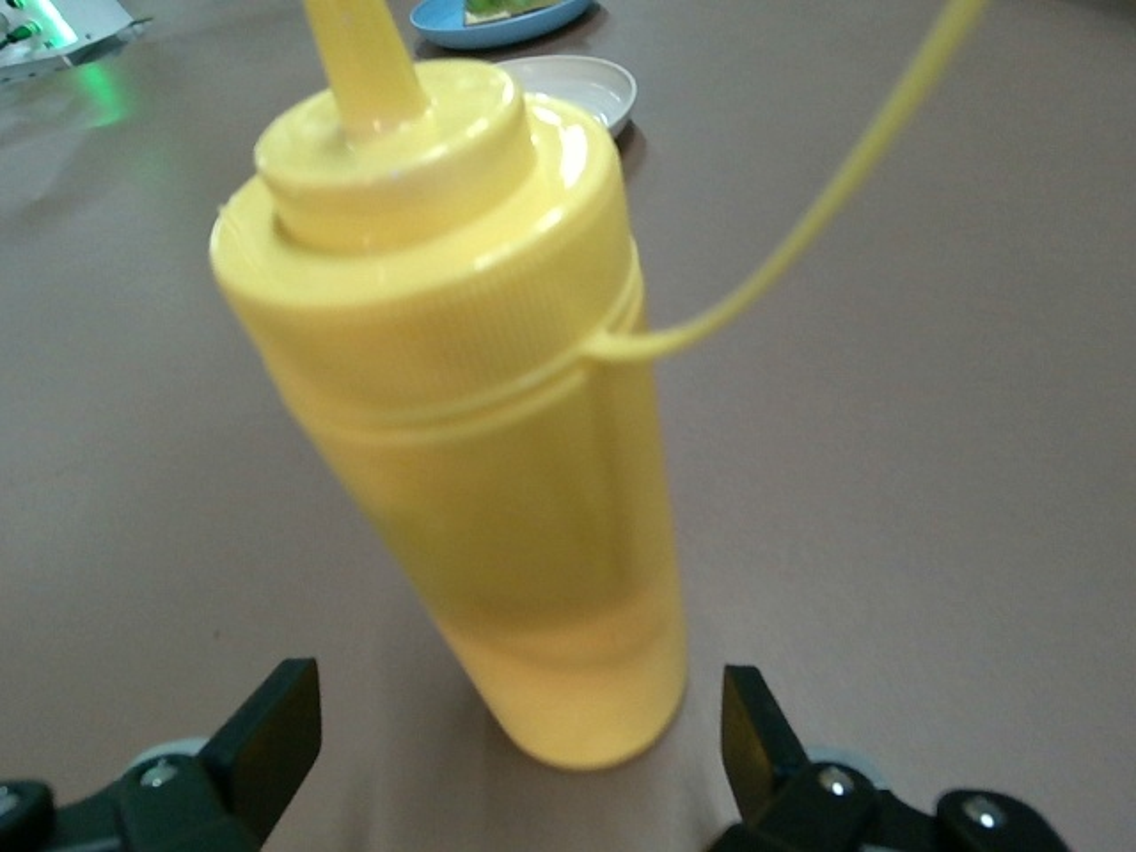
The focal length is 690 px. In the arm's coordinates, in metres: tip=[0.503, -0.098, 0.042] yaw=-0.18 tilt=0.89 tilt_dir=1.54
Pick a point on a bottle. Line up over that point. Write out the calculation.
Bottle: pixel (423, 252)
Going straight down, the gripper lands at: (527, 678)
Offset right in the picture ≈ 0.015 m (measured parallel to the ground, though from here the point appears left of the landing spot)
Offset up in the picture ≈ 0.003 m
Picture right, in the arm's axes = (cos(yaw), sin(yaw)) = (cos(-0.18), sin(-0.18)) = (0.984, -0.179)
Picture up, in the arm's axes = (-sin(yaw), cos(yaw)) = (0.179, 0.984)
Move = offset right × picture right + offset up × picture up = 0.015 × (0.984, -0.179) + 0.003 × (0.179, 0.984) = (0.015, 0.000) m
Target = tip + move = (0.503, -0.098) + (0.015, 0.000) = (0.518, -0.098) m
Distance to move = √(0.015² + 0.000²) = 0.015 m
Already lined up (within 0.02 m)? 0.015 < 0.02, so yes
